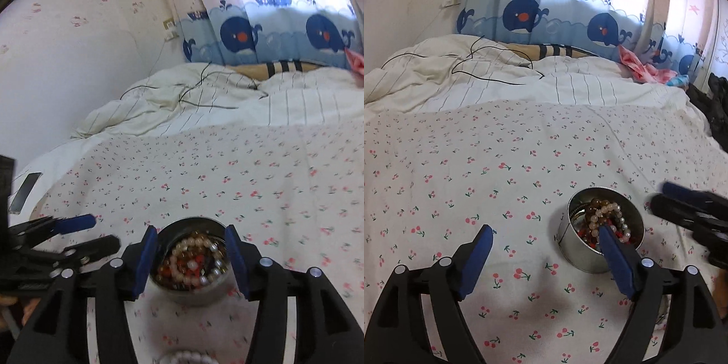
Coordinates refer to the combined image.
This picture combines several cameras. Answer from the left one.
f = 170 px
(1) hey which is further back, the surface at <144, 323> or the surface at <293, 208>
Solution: the surface at <293, 208>
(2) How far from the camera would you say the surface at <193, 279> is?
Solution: 150 millimeters
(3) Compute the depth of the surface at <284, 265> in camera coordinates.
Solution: 147 millimeters
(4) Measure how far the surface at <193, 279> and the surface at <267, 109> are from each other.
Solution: 482 millimeters
